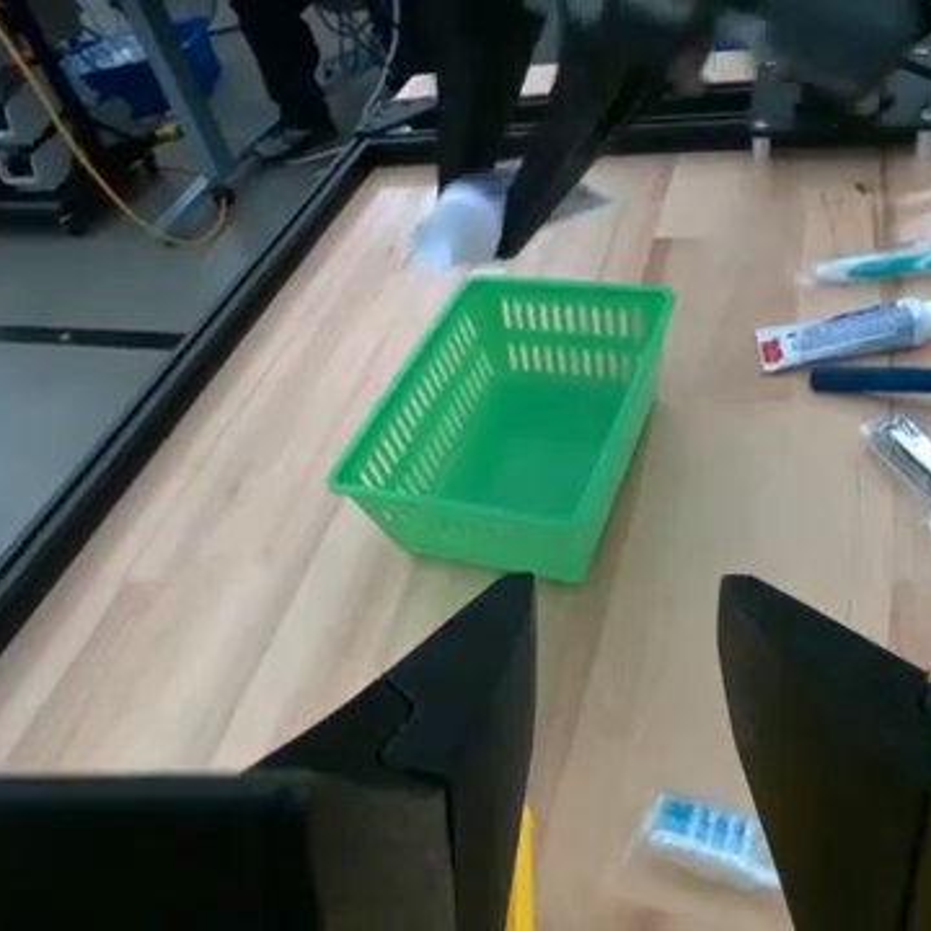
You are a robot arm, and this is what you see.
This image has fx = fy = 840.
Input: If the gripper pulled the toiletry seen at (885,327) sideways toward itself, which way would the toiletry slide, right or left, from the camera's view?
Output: Left.
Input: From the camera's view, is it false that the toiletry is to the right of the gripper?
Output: No.
